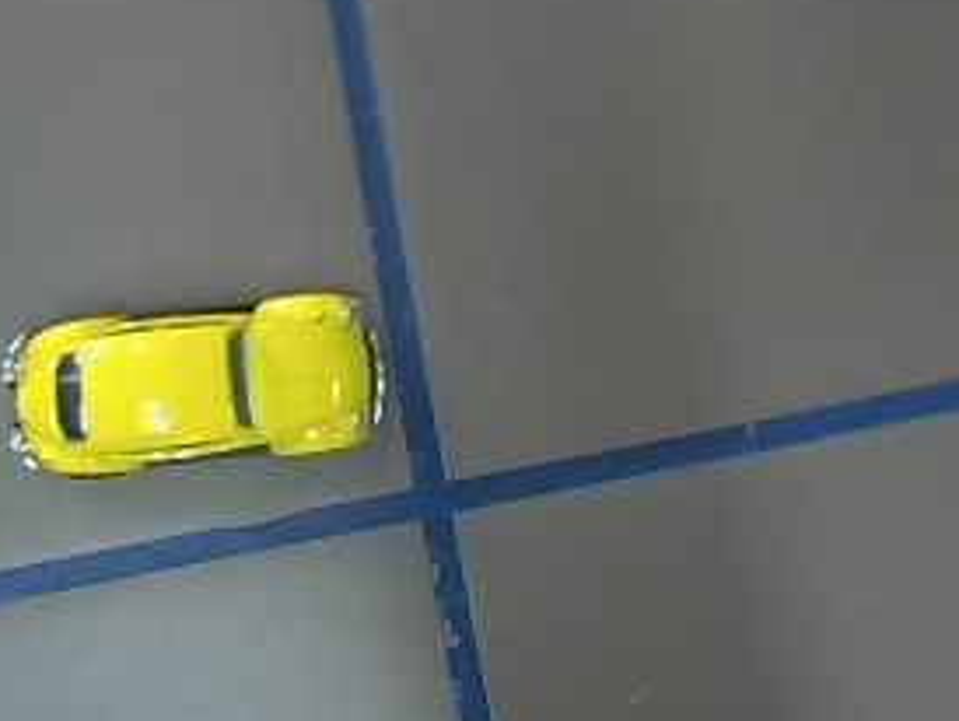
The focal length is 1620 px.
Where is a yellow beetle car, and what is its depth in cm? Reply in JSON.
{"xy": [117, 397], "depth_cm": 45.0}
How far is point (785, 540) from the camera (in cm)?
48.3
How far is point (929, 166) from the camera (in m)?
0.479
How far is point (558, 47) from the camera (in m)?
0.473
